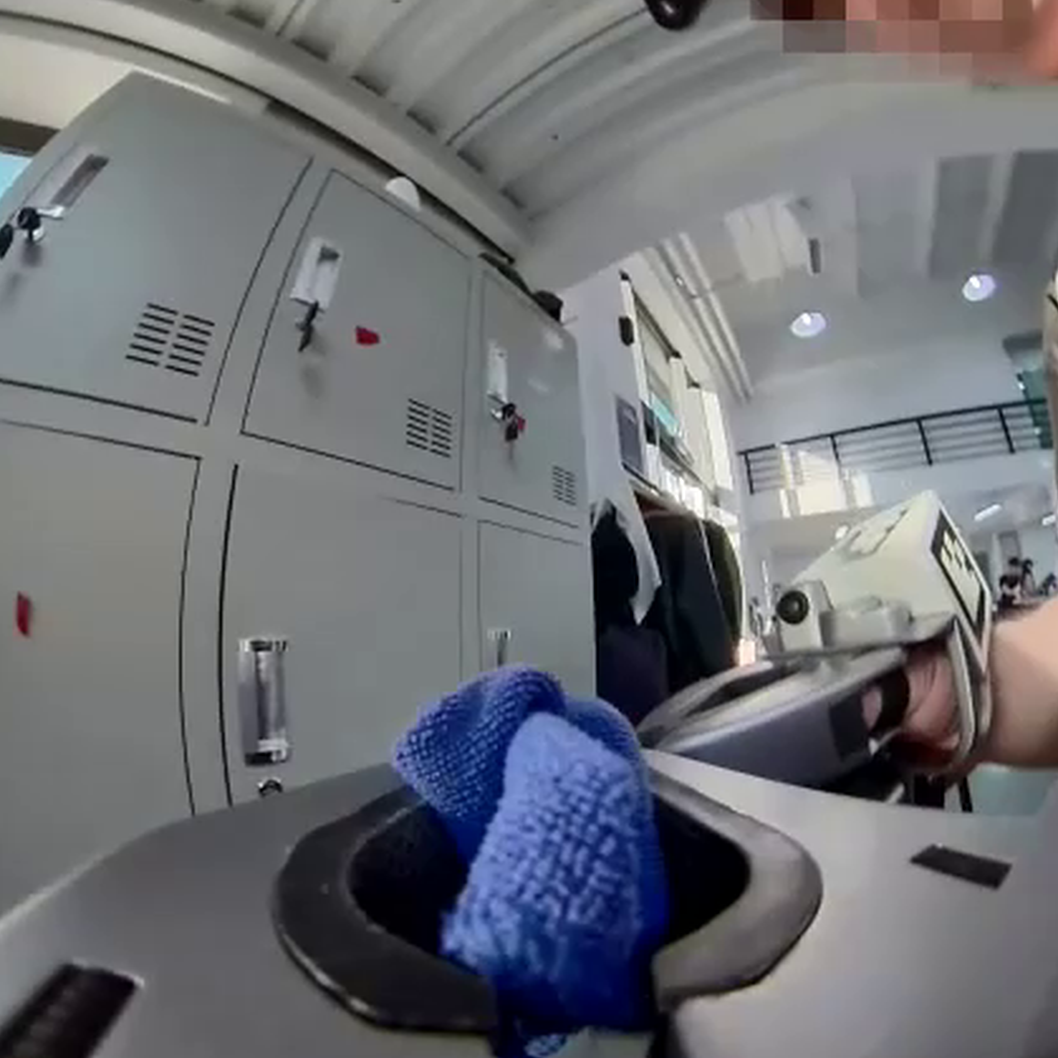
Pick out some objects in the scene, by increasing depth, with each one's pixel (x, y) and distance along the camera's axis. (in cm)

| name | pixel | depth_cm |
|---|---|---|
| gray metal locker | [344, 617] | 34.5 |
| gray metal locker | [362, 359] | 38.2 |
| gray metal locker | [534, 589] | 58.4 |
| gray metal locker | [529, 362] | 63.6 |
| dark hanging jacket | [632, 675] | 107.7 |
| dark hanging jacket | [688, 612] | 133.7 |
| dark hanging jacket | [720, 549] | 169.5 |

